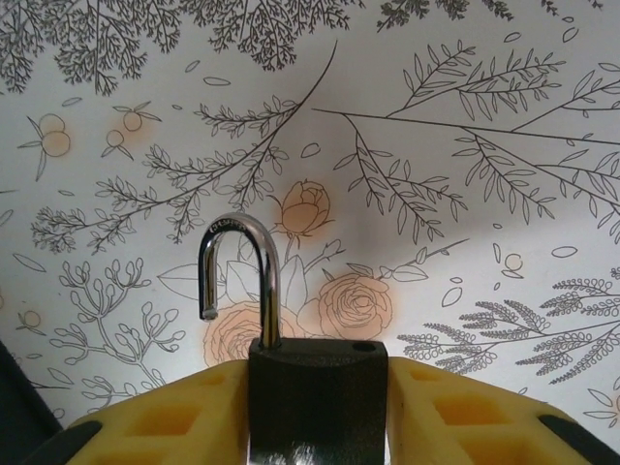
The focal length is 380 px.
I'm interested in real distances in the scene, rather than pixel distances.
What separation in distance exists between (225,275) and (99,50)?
3.50 inches

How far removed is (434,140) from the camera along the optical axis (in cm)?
12.4

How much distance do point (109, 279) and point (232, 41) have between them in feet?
0.319

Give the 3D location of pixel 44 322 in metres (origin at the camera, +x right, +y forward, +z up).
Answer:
(-0.107, 0.148, -0.036)

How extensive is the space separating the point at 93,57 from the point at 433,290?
143 mm

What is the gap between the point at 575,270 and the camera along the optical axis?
12.7 cm

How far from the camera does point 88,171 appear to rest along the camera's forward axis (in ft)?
0.446

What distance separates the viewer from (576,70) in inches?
4.59

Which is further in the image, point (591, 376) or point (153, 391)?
point (591, 376)

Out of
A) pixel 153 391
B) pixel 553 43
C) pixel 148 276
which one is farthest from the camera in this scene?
pixel 148 276

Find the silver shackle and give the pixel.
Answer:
(270, 281)

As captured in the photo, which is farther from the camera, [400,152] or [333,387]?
[400,152]

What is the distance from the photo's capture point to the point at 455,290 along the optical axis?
132 mm

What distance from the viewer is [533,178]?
123 mm

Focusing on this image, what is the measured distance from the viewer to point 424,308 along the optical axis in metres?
0.134

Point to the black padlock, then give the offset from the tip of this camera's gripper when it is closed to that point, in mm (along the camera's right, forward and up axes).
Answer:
(318, 392), offset (0, -12, 1)

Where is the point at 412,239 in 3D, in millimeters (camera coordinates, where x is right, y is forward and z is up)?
(34, 130, -3)

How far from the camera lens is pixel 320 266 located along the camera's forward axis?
0.135 meters

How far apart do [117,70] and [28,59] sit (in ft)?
0.107
